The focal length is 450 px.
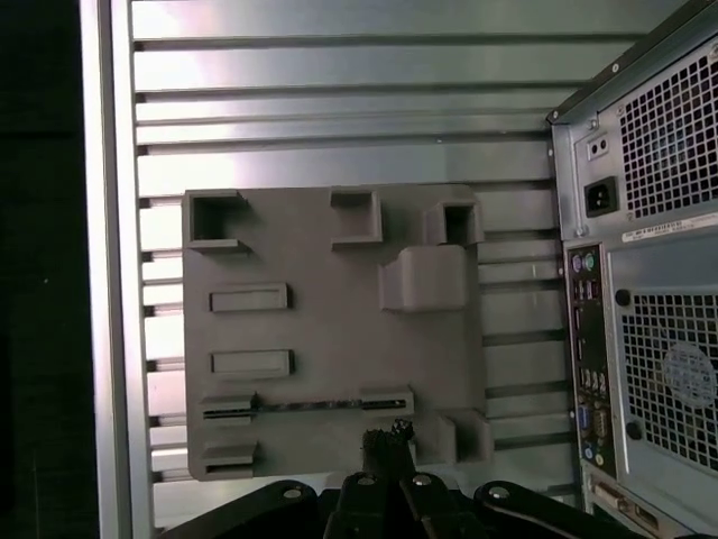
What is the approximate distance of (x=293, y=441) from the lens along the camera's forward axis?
1.041 feet

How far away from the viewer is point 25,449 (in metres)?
1.055

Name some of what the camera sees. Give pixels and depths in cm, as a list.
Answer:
- holder (327, 304): 32.3 cm

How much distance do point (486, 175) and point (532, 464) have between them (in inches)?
8.84

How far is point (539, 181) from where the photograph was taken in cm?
35.1

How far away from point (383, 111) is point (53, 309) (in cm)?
107.5

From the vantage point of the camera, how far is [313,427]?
31.9cm

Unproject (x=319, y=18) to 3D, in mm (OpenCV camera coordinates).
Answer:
(-30, -199, 341)

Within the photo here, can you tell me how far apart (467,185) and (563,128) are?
0.088m

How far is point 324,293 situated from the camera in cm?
32.3

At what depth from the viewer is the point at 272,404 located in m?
0.315

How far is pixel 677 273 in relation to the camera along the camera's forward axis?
0.755ft

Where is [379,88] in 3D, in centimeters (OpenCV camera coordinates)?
(1.7, -14.5, 34.2)

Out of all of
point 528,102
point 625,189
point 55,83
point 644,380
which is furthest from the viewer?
point 55,83

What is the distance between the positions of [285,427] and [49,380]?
40.54 inches

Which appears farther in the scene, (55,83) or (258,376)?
(55,83)

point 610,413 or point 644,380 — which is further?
point 610,413

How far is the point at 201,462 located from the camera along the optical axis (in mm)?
291
